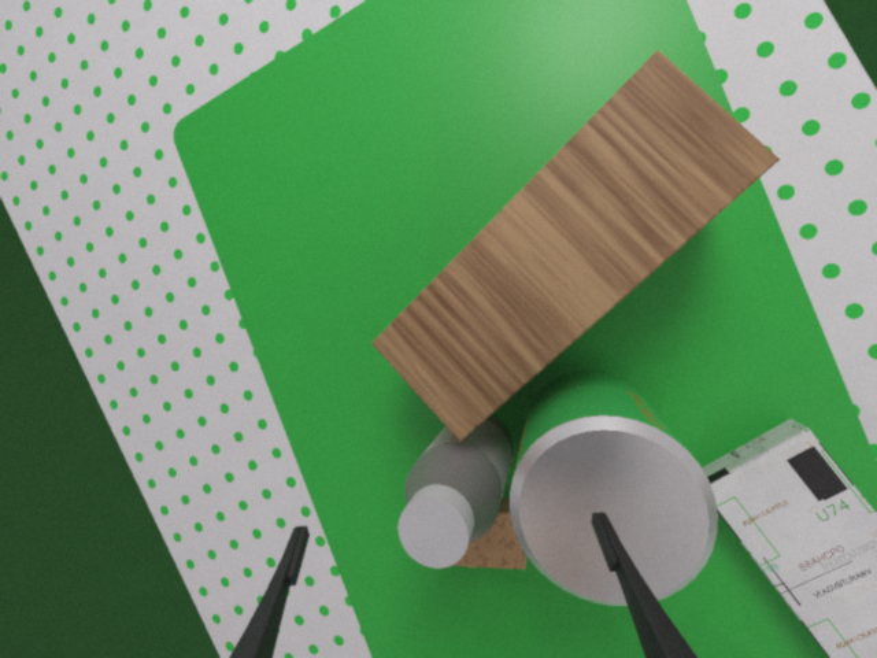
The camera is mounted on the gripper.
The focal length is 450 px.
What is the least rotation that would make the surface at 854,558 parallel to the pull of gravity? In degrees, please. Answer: 90°
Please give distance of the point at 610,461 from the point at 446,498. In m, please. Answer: 0.067m
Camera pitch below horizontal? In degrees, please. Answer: 75°
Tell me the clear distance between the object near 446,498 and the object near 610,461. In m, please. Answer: 0.009m
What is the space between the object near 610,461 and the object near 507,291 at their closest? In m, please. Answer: 0.016m
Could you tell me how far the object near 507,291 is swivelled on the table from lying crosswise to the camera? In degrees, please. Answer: 44°
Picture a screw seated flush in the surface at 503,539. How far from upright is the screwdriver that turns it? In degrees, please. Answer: 0°
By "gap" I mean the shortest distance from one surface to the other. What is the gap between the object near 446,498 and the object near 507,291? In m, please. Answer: 0.006m
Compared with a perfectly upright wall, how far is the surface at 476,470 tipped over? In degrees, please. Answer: 24°
